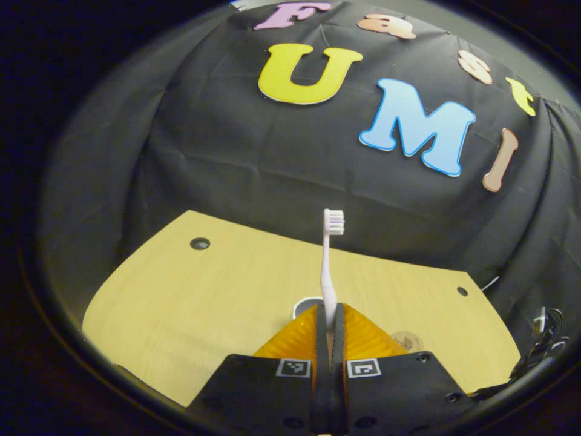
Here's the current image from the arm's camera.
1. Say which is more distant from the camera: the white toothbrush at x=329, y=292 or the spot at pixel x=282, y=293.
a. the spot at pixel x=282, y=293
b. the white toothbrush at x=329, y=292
a. the spot at pixel x=282, y=293
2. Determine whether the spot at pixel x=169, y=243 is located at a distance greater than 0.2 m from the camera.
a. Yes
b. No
a. Yes
